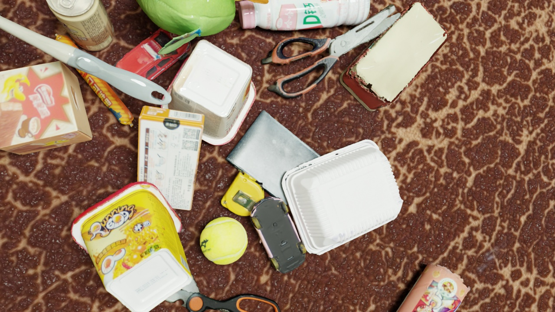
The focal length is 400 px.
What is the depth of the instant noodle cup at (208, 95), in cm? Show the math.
Endpoints: (246, 63), (202, 139)
Physical size ~ 12.0 cm
Apparent size = sqrt((246 - 202)**2 + (139 - 63)**2) = 88 px
Depth = focal length * physical size / apparent size = 400 * 12.0 / 88 = 54.5 cm
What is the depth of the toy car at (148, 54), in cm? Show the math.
Endpoints: (115, 65), (189, 42)
Physical size ~ 11.1 cm
Apparent size = sqrt((189 - 115)**2 + (65 - 42)**2) = 77 px
Depth = focal length * physical size / apparent size = 400 * 11.1 / 77 = 57.7 cm
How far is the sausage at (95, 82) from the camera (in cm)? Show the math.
Endpoints: (57, 34), (132, 126)
Physical size ~ 16.7 cm
Apparent size = sqrt((132 - 57)**2 + (126 - 34)**2) = 119 px
Depth = focal length * physical size / apparent size = 400 * 16.7 / 119 = 56.1 cm
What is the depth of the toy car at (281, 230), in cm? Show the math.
Endpoints: (262, 199), (295, 268)
Physical size ~ 11.2 cm
Apparent size = sqrt((295 - 262)**2 + (268 - 199)**2) = 76 px
Depth = focal length * physical size / apparent size = 400 * 11.2 / 76 = 58.9 cm
